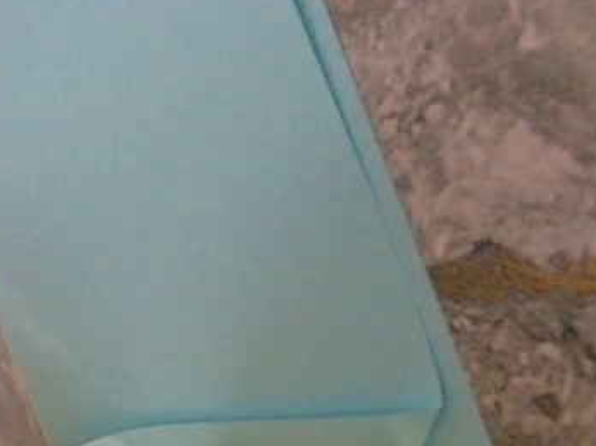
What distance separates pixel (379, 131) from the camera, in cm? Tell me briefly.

The camera sees pixel (379, 131) at a depth of 6.3 centimeters.

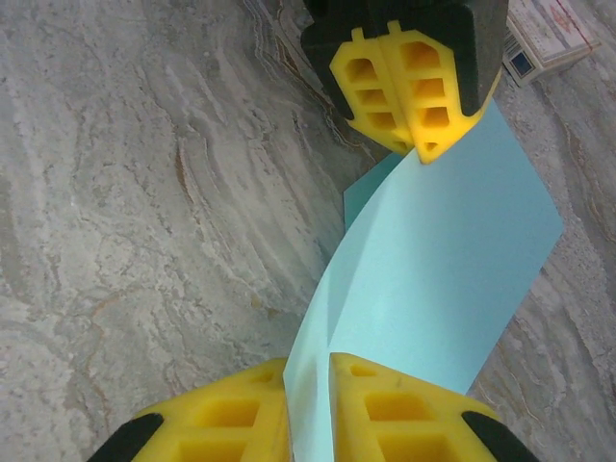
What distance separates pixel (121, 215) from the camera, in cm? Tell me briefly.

The camera sees pixel (121, 215) at a depth of 13.1 centimeters.

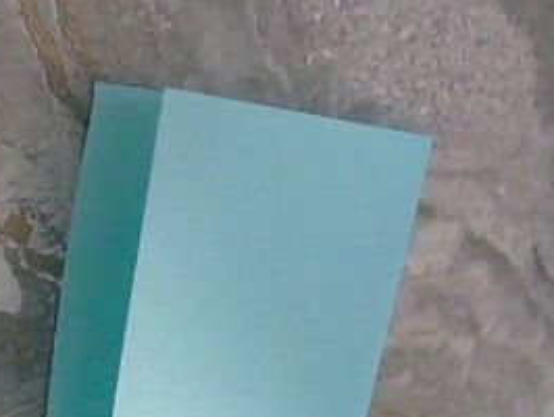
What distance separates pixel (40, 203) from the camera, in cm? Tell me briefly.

The camera sees pixel (40, 203) at a depth of 13.6 centimeters.

